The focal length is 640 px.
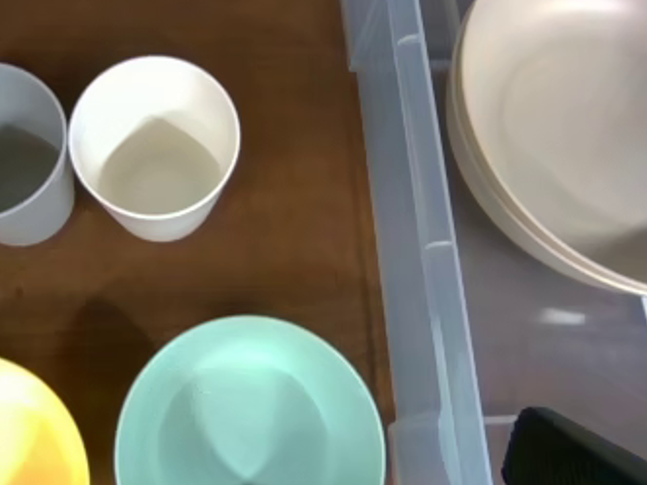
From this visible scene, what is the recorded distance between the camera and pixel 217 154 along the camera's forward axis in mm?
327

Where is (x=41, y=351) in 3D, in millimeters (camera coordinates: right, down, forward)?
(-149, 58, 317)

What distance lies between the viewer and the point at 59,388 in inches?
12.36

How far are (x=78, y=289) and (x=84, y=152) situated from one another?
84 mm

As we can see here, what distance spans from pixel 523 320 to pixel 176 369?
0.191 meters

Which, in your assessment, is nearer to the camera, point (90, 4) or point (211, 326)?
point (211, 326)

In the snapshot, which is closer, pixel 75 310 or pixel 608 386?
pixel 75 310

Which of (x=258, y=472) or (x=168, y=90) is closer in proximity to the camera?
(x=168, y=90)

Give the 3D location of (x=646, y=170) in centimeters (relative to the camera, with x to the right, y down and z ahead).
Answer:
(18.5, -4.3, 40.5)

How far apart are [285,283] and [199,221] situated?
0.196 ft

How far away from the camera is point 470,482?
0.686 ft

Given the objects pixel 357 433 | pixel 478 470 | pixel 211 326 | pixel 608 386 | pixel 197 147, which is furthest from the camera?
pixel 608 386

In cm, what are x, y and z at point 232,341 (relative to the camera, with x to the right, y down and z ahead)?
(-4.6, 5.0, 31.7)

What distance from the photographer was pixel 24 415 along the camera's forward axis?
0.304 metres

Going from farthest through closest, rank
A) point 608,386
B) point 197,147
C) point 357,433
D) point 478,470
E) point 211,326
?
1. point 608,386
2. point 197,147
3. point 357,433
4. point 211,326
5. point 478,470

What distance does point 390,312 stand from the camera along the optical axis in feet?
1.144

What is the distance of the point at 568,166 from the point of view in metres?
0.392

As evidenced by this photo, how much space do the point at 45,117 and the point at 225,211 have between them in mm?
111

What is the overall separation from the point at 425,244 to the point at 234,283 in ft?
0.467

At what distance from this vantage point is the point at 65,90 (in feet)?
1.172

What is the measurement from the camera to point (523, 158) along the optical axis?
383mm

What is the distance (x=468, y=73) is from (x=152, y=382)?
0.217m

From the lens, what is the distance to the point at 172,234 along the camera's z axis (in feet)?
1.059
